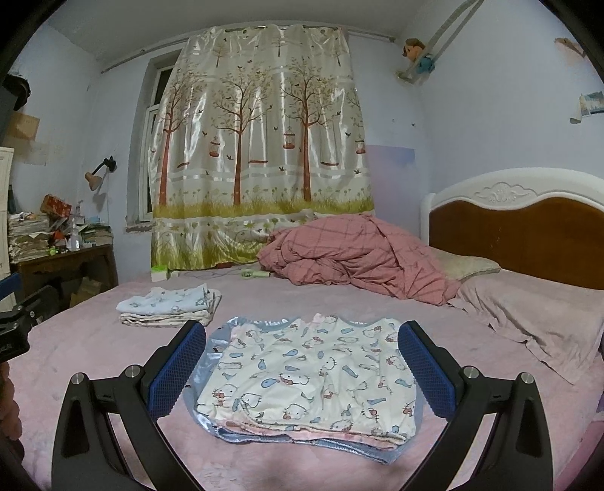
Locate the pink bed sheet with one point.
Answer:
(94, 351)

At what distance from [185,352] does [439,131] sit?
180.5 cm

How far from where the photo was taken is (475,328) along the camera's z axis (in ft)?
1.65

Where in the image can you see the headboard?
(521, 227)

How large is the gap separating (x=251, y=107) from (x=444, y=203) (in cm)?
143.2

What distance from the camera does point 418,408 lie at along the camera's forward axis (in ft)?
0.89

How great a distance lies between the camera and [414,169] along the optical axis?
1.50m

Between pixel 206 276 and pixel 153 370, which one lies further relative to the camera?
pixel 206 276

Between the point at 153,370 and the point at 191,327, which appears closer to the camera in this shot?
the point at 153,370

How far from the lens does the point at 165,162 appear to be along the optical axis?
1230mm

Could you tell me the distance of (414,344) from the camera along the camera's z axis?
87 millimetres

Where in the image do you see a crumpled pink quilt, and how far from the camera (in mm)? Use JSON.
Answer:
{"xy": [351, 257], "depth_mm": 1072}

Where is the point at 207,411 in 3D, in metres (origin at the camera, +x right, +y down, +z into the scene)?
(-0.148, 0.247, 0.281)

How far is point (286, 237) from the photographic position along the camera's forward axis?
1156mm

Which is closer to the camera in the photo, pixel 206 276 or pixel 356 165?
pixel 206 276

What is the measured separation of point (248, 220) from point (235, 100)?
90.3 cm

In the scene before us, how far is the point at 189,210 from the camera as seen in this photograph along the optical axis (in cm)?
127.5

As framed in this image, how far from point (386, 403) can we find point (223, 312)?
0.62 metres

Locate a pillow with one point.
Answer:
(536, 321)

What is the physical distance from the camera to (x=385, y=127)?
1446 mm

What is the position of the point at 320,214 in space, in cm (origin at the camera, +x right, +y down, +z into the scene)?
(11.5, -24.7, 142.6)
